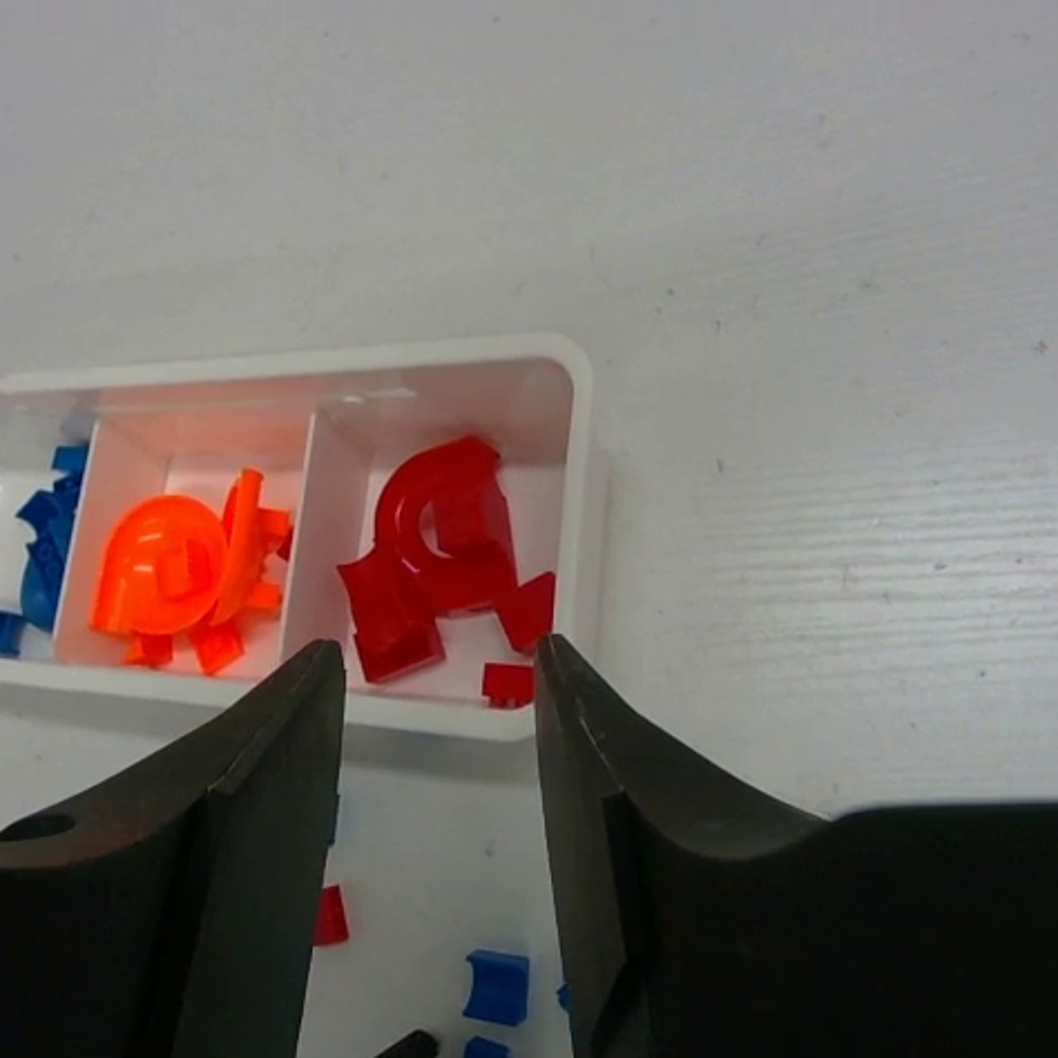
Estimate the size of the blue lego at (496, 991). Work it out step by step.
Actual size ≈ 1.8 cm
Edges: (494, 1020), (500, 953)
Apparent size = sqrt((500 - 494)^2 + (1020 - 953)^2) = 67 px
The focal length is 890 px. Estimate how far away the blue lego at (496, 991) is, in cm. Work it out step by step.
Depth = focal length * actual size / apparent size = 890 * 1.8 / 67 = 23.9 cm
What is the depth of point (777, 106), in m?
0.276
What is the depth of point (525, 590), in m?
0.248
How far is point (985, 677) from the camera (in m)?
0.219
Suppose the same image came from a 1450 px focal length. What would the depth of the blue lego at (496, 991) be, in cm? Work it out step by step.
Depth = focal length * actual size / apparent size = 1450 * 1.8 / 67 = 39.0 cm
